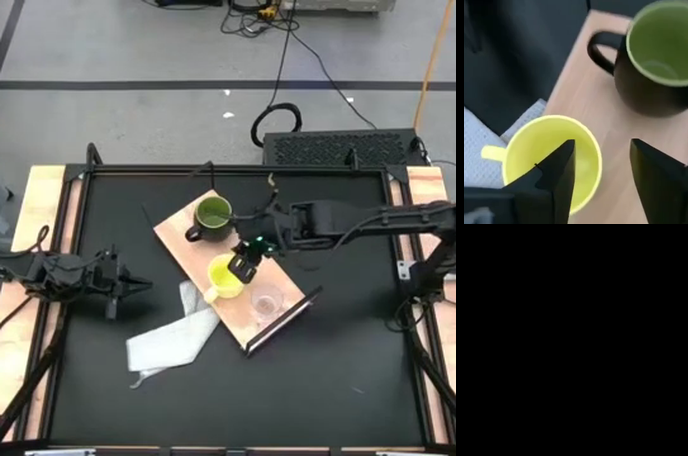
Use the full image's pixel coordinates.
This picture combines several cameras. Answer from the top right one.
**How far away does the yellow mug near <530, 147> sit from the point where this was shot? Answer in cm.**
20.8 cm

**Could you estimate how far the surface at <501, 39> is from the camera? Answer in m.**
0.395 m

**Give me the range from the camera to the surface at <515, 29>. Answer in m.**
0.398 m

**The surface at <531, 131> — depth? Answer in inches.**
7.8 in

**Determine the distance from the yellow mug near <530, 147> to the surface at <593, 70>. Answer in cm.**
15.3 cm

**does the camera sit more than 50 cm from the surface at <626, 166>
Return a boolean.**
false

